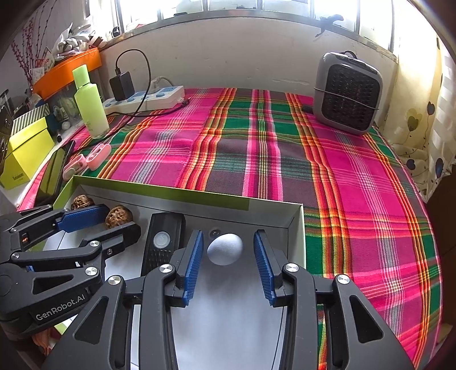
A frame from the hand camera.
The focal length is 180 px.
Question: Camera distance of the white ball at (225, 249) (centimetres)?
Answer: It's 11.0 cm away.

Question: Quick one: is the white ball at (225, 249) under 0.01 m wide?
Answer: No

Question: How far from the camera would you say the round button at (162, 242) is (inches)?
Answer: I'd say 4.4 in.

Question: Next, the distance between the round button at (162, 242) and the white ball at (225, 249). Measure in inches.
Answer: About 1.7 in.

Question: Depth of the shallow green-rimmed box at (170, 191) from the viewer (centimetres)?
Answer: It's roughly 12.9 cm from the lens.

